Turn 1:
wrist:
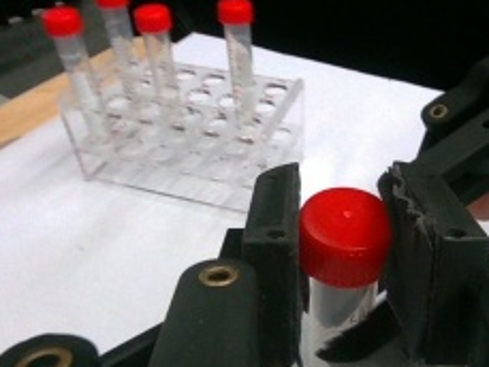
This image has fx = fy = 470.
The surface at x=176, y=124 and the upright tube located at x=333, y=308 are 238mm apart.
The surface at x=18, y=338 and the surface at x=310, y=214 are 248mm apart.
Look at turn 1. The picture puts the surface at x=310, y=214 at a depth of 87mm.
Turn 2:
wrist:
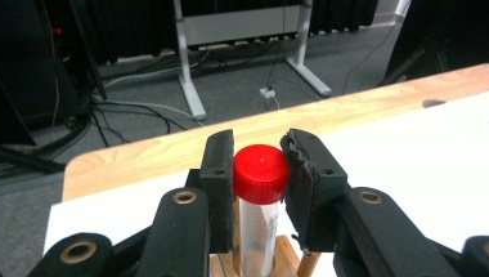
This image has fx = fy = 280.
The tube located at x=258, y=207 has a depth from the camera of 88mm.
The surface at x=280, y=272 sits 140mm from the camera.
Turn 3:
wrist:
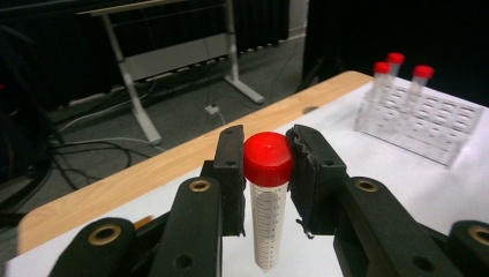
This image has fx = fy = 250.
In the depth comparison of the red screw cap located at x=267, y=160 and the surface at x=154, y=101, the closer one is the red screw cap located at x=267, y=160.
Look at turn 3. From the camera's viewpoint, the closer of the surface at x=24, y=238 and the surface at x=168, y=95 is the surface at x=24, y=238.
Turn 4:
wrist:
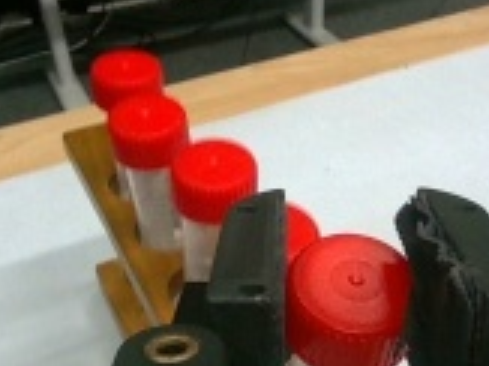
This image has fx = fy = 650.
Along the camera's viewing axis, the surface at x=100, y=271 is 301mm out.
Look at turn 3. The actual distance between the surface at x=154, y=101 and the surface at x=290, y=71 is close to 1135mm.
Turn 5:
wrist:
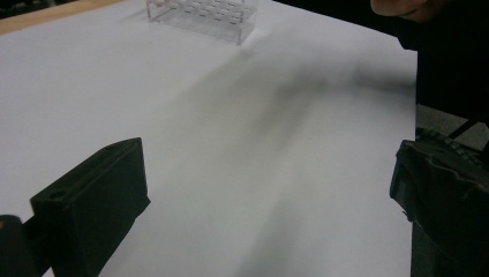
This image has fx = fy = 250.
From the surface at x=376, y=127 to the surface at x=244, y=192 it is 172mm.
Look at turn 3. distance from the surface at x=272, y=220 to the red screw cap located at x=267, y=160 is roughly 39mm
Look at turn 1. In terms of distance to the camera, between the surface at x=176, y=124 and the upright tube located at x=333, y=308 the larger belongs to the surface at x=176, y=124.
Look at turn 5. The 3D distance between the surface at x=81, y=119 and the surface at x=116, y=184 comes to 200mm.
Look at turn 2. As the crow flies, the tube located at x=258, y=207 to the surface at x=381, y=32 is 2783mm.
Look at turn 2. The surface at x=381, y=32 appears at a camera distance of 2441mm.
